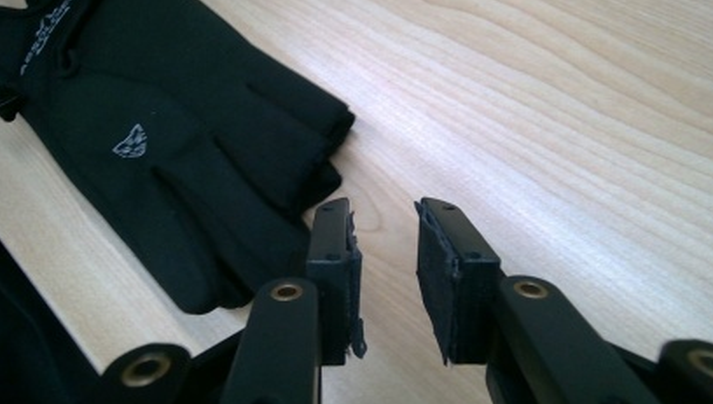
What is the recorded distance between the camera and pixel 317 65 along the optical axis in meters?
0.191

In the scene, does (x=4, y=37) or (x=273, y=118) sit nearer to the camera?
(x=273, y=118)

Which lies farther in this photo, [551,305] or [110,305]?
[110,305]

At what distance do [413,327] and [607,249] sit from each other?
3.16 inches

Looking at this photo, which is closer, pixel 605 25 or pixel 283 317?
pixel 283 317

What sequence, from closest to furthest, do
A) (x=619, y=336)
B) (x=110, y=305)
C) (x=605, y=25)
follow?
(x=619, y=336) → (x=110, y=305) → (x=605, y=25)

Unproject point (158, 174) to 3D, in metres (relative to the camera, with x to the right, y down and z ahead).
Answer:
(-0.084, -0.012, 0.160)

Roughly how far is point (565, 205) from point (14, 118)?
0.278 meters

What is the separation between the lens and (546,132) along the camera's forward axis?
165 millimetres

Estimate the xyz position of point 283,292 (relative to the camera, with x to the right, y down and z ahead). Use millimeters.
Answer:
(-13, 17, 70)

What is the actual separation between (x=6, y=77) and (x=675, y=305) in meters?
0.322

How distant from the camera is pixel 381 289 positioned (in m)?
0.149

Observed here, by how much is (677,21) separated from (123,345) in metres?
0.283

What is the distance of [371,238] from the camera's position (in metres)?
0.157

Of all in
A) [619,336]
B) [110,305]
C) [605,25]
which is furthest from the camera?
[605,25]

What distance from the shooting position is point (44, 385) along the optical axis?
16.5cm

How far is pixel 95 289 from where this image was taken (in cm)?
16.2

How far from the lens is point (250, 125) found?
0.164 m

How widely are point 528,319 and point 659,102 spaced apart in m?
0.158

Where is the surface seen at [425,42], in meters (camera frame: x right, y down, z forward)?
(0.034, -0.079, 0.189)

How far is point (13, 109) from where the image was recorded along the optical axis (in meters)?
0.190

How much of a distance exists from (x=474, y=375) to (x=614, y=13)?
0.589ft

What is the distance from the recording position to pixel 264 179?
15.4 centimetres
